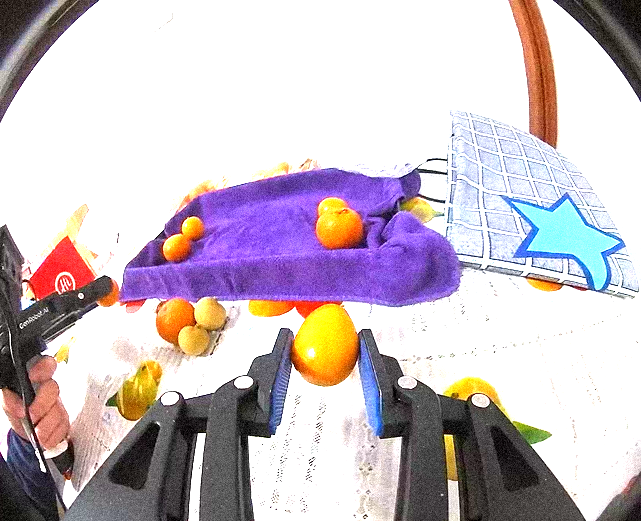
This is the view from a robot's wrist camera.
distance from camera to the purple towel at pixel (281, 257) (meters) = 0.187
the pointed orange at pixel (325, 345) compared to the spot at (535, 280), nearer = pointed orange at pixel (325, 345)
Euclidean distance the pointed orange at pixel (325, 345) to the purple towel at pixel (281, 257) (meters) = 0.102
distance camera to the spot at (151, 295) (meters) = 0.246
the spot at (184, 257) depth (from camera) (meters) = 0.285
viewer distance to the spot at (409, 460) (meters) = 0.045
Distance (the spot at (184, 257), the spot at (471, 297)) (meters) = 0.322
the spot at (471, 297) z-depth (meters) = 0.162
